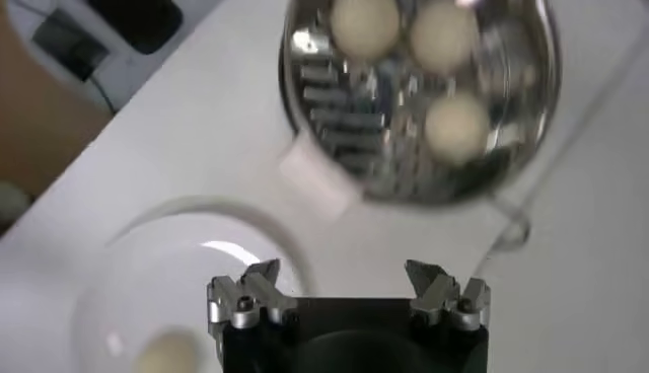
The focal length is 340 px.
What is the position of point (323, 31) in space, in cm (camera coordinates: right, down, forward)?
(-0.5, -17.6, 37.3)

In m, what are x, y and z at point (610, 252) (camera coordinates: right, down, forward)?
(0.531, 0.117, 0.626)

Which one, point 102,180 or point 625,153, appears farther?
point 625,153

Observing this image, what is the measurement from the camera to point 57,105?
1.139m

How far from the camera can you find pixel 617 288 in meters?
0.631

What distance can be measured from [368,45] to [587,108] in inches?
19.55

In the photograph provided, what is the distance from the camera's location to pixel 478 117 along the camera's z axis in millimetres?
374

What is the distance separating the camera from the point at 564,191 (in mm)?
605

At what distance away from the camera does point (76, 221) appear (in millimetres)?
453

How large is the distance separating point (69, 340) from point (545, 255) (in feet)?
2.494

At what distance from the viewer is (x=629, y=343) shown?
0.639 m

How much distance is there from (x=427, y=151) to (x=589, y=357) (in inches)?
22.18

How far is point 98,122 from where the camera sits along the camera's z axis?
116.1cm

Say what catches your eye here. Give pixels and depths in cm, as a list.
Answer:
- lone bun (167, 352): 46.6 cm

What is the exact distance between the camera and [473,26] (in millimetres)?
389

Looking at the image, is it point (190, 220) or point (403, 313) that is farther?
point (190, 220)

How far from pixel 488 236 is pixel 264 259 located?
38.6 cm

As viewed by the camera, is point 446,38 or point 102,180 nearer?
point 446,38
